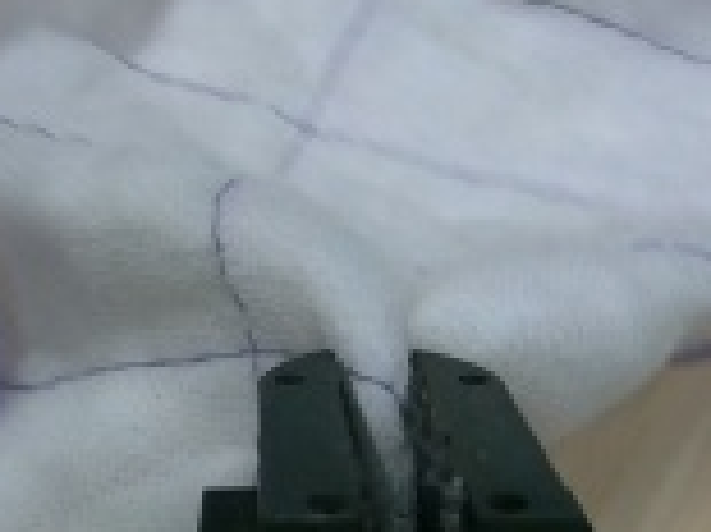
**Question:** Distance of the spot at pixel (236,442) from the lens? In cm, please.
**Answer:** 12.1 centimetres

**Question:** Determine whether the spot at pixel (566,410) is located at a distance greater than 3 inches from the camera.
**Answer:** yes

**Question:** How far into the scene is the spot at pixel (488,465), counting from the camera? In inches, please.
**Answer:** 3.2 inches

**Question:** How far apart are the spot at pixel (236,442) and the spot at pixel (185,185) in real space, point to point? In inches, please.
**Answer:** 1.3 inches

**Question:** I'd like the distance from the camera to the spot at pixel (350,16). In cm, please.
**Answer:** 18.8 centimetres

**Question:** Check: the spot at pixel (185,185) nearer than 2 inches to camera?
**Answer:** no

